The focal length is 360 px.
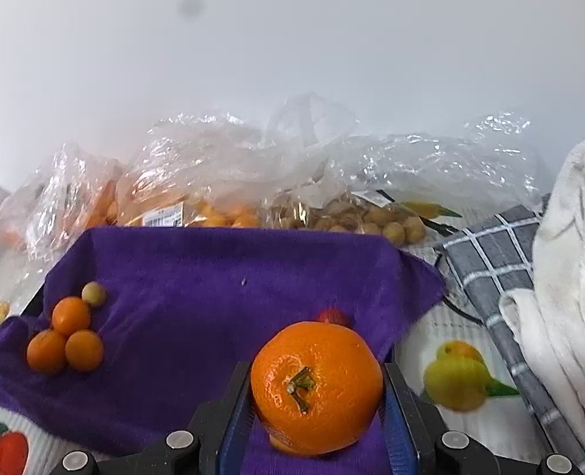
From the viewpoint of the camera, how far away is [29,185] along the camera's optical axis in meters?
0.39

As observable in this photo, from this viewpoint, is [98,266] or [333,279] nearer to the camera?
[333,279]

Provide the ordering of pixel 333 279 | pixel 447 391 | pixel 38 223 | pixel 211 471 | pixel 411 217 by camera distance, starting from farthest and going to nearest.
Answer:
pixel 38 223, pixel 411 217, pixel 333 279, pixel 447 391, pixel 211 471

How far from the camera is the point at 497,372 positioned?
221mm

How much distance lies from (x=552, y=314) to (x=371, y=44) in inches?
12.17

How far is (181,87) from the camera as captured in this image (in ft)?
1.28

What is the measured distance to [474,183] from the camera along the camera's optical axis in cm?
28.9

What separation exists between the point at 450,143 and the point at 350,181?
0.09 meters

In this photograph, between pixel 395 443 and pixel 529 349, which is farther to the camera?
pixel 529 349

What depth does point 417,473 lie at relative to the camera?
0.202ft

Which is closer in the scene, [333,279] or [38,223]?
[333,279]

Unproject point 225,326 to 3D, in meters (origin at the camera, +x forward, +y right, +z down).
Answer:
(0.277, -0.054, 0.071)

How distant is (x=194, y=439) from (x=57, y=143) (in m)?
0.56

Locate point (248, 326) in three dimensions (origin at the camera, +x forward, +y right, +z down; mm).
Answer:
(275, -35, 70)

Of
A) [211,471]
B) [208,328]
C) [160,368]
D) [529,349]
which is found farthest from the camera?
[208,328]

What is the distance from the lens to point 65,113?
42.9 cm

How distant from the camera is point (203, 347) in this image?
26.1 cm

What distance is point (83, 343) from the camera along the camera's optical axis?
0.787ft

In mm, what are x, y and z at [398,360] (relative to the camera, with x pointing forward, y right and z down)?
(242, 77, 89)

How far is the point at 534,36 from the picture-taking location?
283 millimetres

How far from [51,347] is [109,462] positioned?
0.770 ft

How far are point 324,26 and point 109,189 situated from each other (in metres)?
0.31

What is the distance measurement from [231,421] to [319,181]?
0.29m
